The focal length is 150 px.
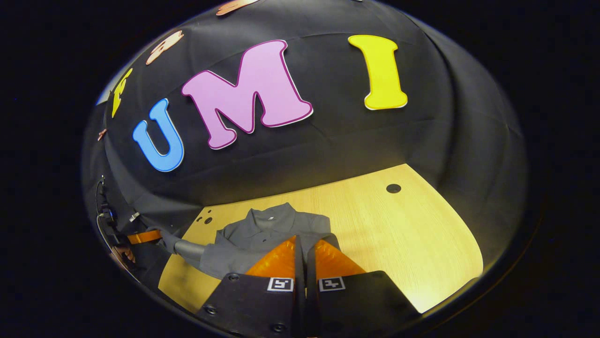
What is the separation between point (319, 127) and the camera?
42.8 cm

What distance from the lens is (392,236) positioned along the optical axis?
0.286 m

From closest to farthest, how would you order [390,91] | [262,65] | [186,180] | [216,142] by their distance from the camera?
1. [262,65]
2. [390,91]
3. [216,142]
4. [186,180]

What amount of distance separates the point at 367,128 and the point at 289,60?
32.9cm

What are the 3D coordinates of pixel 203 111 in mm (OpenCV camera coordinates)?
(-301, -217, 356)

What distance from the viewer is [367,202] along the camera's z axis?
43.1 cm

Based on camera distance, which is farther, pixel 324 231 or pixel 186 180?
pixel 186 180

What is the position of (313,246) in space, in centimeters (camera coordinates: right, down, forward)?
(1.2, 7.5, 12.2)

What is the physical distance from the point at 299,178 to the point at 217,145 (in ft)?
1.079

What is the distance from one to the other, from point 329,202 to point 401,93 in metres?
0.489

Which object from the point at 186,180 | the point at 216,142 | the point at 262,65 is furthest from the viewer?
the point at 186,180

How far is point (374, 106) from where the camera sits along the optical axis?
377mm

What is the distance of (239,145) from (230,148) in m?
0.036

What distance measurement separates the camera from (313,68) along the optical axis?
307mm

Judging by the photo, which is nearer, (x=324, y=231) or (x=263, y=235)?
(x=324, y=231)

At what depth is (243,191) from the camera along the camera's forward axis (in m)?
0.616

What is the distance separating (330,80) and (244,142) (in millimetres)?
334

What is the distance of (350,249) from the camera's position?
30.4 centimetres

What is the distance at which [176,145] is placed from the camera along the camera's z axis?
1.343ft

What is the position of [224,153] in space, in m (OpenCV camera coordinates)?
(-0.261, -0.077, 0.468)

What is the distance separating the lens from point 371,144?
1.549 ft

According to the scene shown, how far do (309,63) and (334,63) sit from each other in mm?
70

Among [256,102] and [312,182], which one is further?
[312,182]
